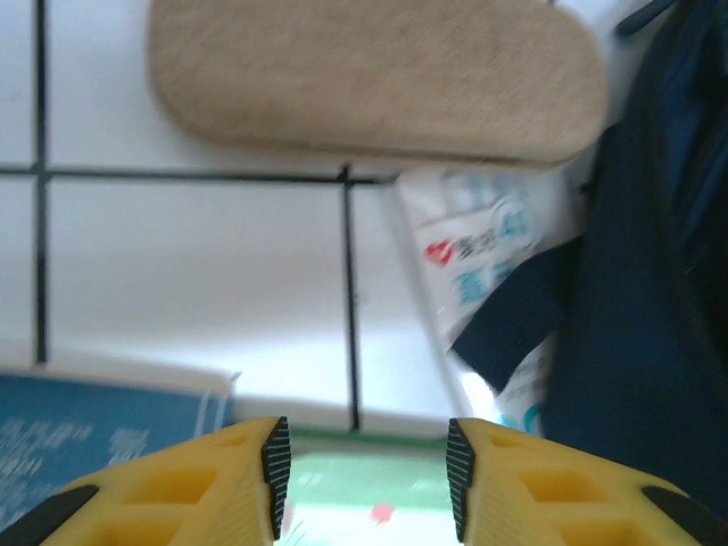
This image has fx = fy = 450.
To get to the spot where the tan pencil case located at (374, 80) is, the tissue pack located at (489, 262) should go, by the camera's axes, 0.046 m left, 0.055 m up and 0.036 m back.
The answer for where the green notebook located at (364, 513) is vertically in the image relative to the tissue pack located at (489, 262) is down.
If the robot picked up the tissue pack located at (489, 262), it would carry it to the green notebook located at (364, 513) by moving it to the left in the frame.
